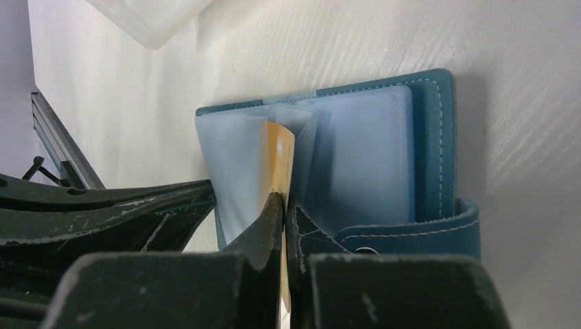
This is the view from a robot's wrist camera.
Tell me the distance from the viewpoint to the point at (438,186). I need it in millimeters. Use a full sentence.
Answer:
Seen from the camera, the point at (438,186) lies at a depth of 109 mm.
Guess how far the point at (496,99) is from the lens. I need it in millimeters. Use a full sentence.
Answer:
The depth of the point at (496,99) is 97 mm.
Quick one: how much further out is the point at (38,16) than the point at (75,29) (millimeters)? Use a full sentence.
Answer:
The range offset of the point at (38,16) beyond the point at (75,29) is 98 mm.
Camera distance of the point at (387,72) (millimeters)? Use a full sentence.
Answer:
The distance between the camera and the point at (387,72) comes out to 119 mm.
